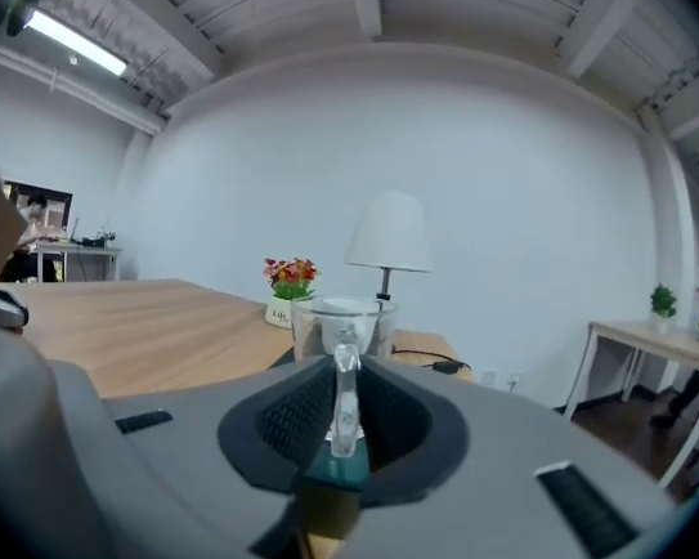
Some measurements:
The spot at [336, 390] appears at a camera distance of 10.6 centimeters.
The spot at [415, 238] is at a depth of 38.6 centimeters.
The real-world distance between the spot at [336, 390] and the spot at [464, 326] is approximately 104.9 centimeters.
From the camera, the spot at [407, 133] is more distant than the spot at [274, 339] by 48.5 centimeters.
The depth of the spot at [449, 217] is 91.2 centimeters.
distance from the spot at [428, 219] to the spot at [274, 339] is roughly 89.1 centimeters
